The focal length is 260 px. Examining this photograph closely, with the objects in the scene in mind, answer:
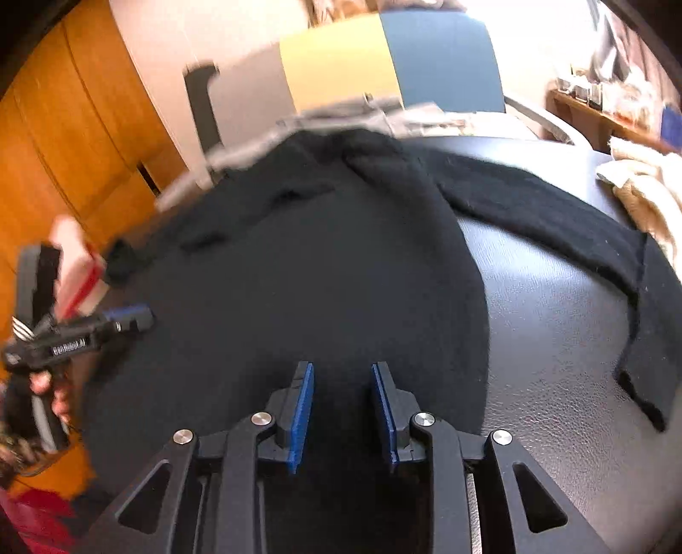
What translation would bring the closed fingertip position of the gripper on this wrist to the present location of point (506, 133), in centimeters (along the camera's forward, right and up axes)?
(38.4, 45.6, 49.4)

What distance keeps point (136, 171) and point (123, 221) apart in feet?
0.989

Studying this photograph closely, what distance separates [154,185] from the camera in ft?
3.507

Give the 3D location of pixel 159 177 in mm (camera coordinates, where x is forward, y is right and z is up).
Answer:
(1102, -1025, 681)

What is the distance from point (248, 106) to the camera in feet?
2.678

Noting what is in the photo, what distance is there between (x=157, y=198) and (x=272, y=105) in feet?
2.721

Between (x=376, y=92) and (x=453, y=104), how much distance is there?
0.275 meters

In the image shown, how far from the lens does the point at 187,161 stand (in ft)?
4.290

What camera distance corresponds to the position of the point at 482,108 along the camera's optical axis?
644 mm

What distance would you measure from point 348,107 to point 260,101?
1.343 feet

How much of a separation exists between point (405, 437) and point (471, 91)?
40.58 inches

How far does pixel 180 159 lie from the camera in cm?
124.9

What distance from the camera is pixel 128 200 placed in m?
0.919

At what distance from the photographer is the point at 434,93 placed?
0.658m

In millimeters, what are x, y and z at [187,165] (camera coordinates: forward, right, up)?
(1324, -991, 856)

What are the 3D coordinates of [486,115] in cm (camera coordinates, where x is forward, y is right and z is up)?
(65.0, 51.0, 64.6)

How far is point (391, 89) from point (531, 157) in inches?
25.40

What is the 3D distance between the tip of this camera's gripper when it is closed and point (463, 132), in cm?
72.6

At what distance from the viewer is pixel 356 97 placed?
2.397ft

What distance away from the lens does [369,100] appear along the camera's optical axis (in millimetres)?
650
